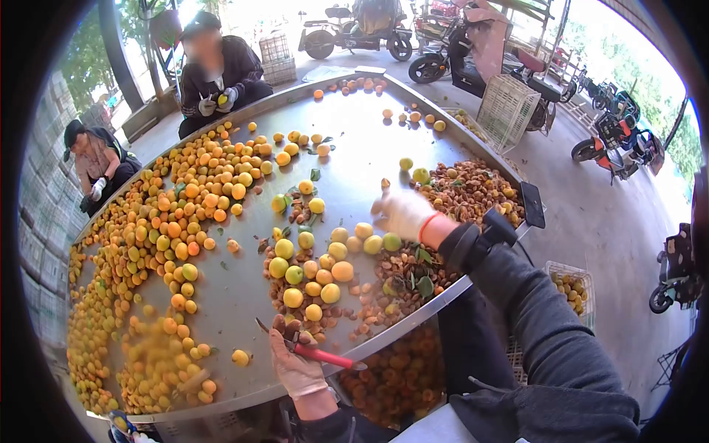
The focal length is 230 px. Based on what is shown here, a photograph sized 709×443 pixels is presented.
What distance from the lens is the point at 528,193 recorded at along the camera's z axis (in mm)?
583

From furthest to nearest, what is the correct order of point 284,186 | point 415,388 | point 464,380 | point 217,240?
point 284,186 → point 217,240 → point 415,388 → point 464,380

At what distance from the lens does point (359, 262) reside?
0.551 metres

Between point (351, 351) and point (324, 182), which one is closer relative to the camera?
point (351, 351)

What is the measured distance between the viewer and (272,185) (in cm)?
67.4

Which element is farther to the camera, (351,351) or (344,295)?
(344,295)

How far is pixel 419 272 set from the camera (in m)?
0.495

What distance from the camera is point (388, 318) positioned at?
17.75 inches

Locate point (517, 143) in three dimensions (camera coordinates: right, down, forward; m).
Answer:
(1.335, -0.707, 1.567)

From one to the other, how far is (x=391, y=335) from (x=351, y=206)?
1.185ft

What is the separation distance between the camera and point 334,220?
60.6 cm

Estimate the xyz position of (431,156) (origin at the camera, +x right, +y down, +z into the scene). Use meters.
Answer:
(0.227, -0.229, 0.730)

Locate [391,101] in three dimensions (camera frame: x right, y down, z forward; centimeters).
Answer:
(12.2, -56.2, 93.6)

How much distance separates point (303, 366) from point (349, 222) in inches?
15.14

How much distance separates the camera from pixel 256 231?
570mm

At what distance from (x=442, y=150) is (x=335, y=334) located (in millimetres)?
687

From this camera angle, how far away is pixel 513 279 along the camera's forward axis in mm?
272

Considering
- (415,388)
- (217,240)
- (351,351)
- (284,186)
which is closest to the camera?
(351,351)

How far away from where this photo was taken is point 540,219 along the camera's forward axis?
0.556m

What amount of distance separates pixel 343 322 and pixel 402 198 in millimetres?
284

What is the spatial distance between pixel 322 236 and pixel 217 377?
47.5 cm

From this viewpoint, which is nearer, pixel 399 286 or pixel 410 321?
pixel 410 321

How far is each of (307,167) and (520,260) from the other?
643mm
